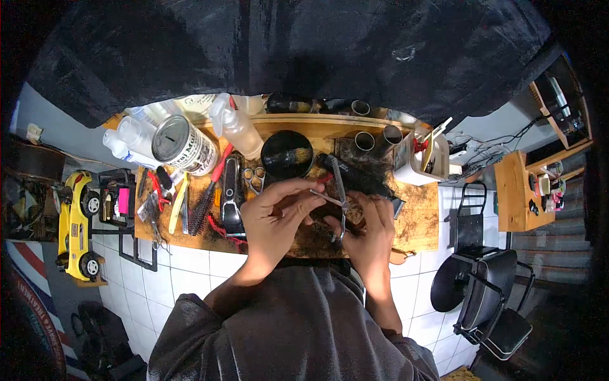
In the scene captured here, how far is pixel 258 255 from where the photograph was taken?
8.79 inches

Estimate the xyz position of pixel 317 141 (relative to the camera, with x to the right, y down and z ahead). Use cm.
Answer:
(3.5, -11.4, 40.3)

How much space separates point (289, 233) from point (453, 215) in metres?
1.563

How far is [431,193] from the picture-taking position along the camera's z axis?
1.254ft

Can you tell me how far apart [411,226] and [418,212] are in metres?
0.037

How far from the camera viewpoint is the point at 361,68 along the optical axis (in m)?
0.331

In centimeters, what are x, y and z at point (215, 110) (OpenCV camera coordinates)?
(-10.8, -10.7, 21.3)

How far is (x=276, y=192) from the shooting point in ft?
0.697

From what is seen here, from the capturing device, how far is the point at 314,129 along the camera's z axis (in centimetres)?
39.9

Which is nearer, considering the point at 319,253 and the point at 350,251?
the point at 350,251

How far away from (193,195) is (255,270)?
0.262m

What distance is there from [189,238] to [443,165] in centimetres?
56.0

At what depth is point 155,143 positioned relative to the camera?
0.267 metres

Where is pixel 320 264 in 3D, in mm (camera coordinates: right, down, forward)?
(39, 134, 363)

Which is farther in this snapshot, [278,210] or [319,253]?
[319,253]

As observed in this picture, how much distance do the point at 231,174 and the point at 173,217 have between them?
0.182 m

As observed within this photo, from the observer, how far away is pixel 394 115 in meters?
0.361

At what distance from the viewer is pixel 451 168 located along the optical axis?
2.354 ft

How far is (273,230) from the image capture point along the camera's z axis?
0.701 ft

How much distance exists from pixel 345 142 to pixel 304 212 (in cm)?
22.9
